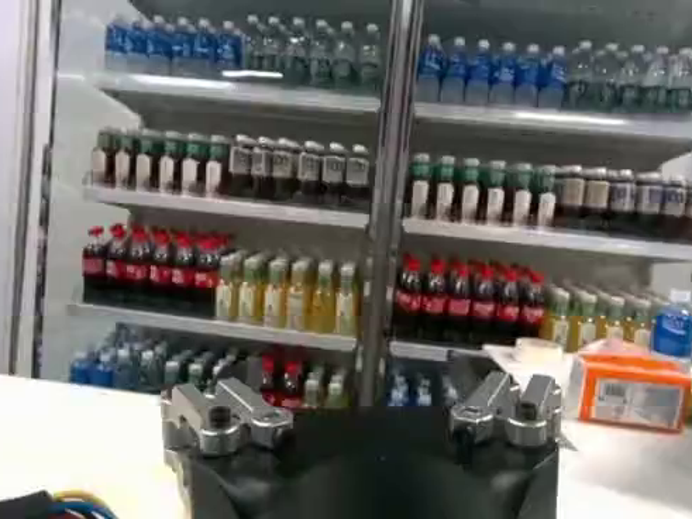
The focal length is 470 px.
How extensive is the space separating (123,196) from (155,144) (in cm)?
18.8

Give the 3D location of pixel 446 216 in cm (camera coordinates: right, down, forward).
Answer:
(29.2, -12.5, 137.2)

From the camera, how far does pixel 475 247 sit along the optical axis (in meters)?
1.593

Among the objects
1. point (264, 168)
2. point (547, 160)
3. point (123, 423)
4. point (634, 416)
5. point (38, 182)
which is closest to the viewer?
point (123, 423)

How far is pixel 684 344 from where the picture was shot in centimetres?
78.5

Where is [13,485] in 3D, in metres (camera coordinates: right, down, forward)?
(-0.289, 0.196, 0.397)

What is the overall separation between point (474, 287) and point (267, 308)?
1.985 ft

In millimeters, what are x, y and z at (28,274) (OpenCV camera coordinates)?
(-1431, 67, 2086)

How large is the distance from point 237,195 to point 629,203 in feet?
3.742

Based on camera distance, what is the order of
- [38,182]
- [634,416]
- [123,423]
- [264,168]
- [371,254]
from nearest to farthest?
[123,423] < [634,416] < [371,254] < [264,168] < [38,182]

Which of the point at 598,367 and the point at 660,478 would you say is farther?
the point at 598,367

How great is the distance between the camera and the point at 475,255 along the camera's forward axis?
1596mm

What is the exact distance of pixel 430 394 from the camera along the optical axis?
4.555 feet

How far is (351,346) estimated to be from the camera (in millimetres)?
1342

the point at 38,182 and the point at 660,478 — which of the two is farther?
the point at 38,182

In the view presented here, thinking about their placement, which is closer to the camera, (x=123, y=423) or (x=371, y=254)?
(x=123, y=423)

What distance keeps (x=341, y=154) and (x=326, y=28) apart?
0.372 meters

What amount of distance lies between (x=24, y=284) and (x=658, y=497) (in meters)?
2.401

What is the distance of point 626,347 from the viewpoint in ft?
2.521

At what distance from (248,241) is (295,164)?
0.409m

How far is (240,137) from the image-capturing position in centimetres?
143.3

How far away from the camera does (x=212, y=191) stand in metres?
1.414

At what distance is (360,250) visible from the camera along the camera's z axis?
168.4cm
